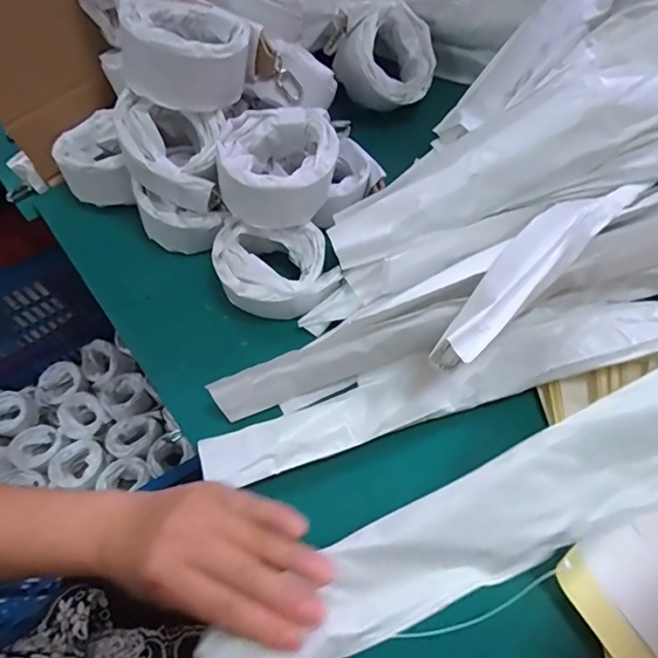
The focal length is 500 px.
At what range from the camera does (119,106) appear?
42.2 centimetres

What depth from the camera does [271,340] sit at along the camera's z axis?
44.7cm

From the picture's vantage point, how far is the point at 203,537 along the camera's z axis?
0.893 ft

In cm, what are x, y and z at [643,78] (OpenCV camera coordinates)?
(24.4, -19.4, 39.0)

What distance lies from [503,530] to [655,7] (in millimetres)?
463

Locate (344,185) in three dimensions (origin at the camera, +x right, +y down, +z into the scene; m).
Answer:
(0.014, -0.131, 0.460)

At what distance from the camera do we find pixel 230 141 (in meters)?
0.41

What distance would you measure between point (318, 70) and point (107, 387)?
2.929 feet

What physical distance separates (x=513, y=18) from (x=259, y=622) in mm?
587

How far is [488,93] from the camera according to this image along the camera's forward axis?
472 millimetres

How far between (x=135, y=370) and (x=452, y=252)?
36.19 inches

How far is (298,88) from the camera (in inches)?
18.40

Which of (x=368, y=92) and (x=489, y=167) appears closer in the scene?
(x=489, y=167)

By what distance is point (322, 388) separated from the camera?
418mm

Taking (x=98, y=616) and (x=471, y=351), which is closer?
(x=471, y=351)

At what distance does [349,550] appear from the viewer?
0.27 meters

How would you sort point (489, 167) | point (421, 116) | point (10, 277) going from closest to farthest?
point (489, 167)
point (421, 116)
point (10, 277)

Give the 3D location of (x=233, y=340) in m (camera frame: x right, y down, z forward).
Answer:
(-0.085, 0.011, 0.450)

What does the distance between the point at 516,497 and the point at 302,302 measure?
235 mm

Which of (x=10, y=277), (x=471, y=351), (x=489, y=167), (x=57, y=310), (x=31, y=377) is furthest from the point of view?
(x=31, y=377)

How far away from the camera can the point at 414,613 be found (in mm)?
255

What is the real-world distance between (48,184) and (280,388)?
35.9 cm

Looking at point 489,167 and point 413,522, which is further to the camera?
point 489,167
